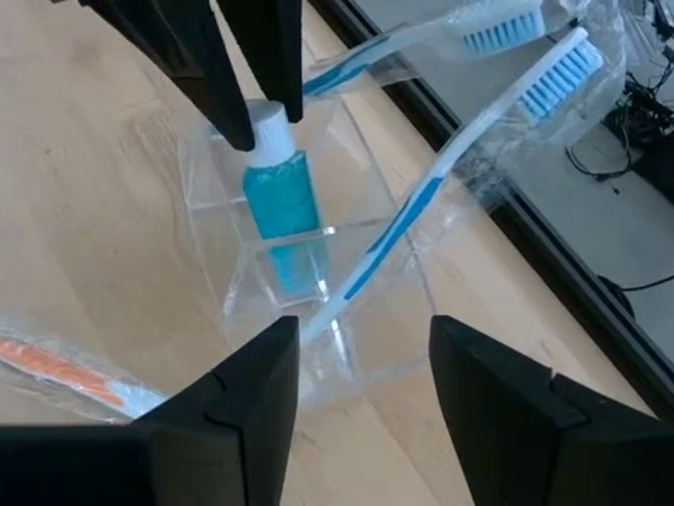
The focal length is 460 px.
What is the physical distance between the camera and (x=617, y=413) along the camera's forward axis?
6.3 centimetres

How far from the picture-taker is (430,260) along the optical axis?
29.1cm

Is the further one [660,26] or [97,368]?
[660,26]

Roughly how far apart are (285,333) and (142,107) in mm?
234

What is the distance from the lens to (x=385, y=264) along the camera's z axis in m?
0.28

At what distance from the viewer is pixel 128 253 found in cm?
22.7

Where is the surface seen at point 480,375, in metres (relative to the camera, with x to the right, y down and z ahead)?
(0.025, 0.021, 0.079)

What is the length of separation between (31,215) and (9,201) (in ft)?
0.04

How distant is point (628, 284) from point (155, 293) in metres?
1.80

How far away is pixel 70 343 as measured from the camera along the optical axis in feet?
0.65

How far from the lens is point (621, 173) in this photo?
6.422ft

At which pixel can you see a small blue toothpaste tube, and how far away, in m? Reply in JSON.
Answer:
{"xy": [280, 197], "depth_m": 0.211}

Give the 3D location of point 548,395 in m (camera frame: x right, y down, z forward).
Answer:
(0.031, 0.021, 0.067)

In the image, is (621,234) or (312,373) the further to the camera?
(621,234)

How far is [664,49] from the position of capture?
214.9 cm

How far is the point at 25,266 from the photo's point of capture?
0.21m

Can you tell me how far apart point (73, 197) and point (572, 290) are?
12.04 inches

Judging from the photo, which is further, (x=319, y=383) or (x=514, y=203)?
(x=514, y=203)
